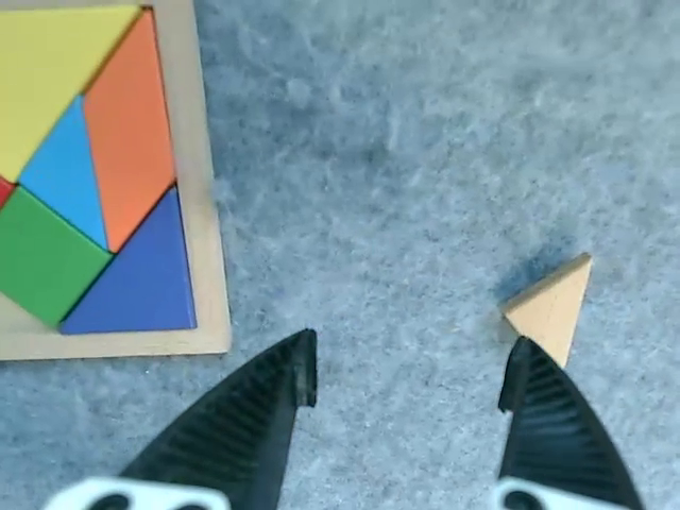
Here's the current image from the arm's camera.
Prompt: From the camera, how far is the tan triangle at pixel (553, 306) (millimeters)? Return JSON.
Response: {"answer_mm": 162}

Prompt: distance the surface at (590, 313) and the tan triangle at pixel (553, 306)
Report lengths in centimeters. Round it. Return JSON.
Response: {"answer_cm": 2}

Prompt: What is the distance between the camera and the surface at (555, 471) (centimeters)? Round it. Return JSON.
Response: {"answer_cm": 8}

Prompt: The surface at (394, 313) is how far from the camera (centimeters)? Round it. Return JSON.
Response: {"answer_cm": 17}

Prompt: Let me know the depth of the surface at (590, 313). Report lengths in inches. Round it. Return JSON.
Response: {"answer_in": 7}

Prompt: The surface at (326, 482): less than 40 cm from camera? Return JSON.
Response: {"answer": true}

